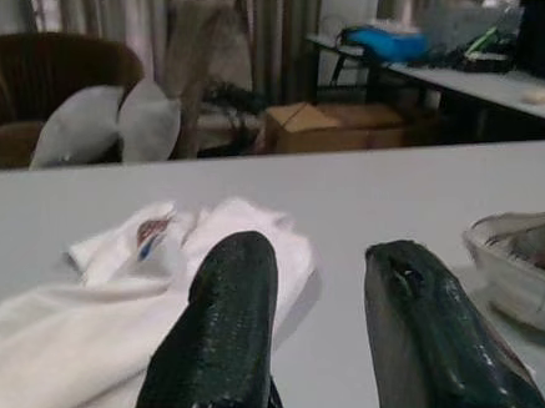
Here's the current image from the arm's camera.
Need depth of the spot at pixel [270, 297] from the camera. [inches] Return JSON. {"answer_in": 3.0}
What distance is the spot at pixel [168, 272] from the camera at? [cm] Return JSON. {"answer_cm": 35.2}
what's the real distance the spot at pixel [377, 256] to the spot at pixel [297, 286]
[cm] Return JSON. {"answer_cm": 29.0}
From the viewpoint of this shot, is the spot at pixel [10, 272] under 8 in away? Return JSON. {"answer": false}
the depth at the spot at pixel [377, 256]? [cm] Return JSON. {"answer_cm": 9.1}
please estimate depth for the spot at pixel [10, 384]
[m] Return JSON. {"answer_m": 0.255}
